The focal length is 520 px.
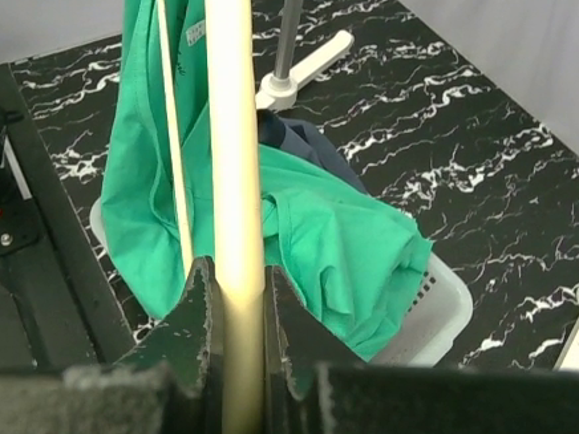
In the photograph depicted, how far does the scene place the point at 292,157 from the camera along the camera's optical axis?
1.702 ft

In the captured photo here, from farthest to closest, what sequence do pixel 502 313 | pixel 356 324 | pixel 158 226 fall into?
pixel 502 313 > pixel 158 226 > pixel 356 324

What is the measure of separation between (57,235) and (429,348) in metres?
0.46

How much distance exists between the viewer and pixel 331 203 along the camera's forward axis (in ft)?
1.50

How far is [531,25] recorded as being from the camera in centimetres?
79.6

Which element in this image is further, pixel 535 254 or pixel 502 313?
pixel 535 254

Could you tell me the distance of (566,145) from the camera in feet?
2.73

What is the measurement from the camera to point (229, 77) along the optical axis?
12.3cm

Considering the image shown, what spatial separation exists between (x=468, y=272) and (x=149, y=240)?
16.73 inches

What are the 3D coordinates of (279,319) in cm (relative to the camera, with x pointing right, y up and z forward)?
(-0.2, -2.0, 10.1)

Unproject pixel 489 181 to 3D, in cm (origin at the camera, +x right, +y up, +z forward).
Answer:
(28.9, 5.3, 77.2)

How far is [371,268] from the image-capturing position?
0.42 m

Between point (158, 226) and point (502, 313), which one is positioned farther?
point (502, 313)

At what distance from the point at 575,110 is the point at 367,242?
0.54 metres

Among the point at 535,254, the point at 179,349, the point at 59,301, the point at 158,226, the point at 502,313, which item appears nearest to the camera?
the point at 179,349

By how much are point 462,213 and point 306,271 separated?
1.327ft

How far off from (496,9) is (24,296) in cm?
80.4

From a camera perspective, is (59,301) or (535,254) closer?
(59,301)

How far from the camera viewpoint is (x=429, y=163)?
2.550 ft

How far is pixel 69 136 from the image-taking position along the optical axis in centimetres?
72.6

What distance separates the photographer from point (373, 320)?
0.44m

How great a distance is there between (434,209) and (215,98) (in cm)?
64.5

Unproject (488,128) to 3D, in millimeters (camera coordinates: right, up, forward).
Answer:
(311, 140, 834)
